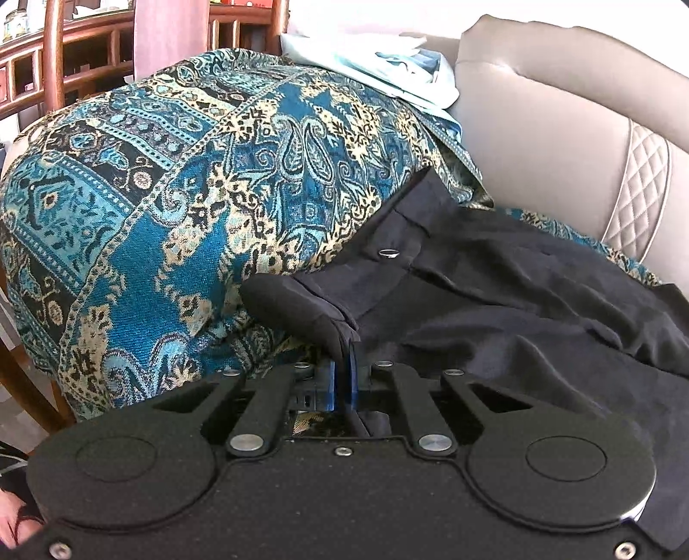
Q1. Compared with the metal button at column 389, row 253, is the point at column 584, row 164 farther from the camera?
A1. yes

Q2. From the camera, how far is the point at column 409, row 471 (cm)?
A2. 5.1 cm

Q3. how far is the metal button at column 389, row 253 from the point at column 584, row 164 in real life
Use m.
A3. 0.369 m

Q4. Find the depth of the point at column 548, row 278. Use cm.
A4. 24.6 cm

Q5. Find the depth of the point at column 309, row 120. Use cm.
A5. 28.7 cm

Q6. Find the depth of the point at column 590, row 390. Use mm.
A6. 153 mm

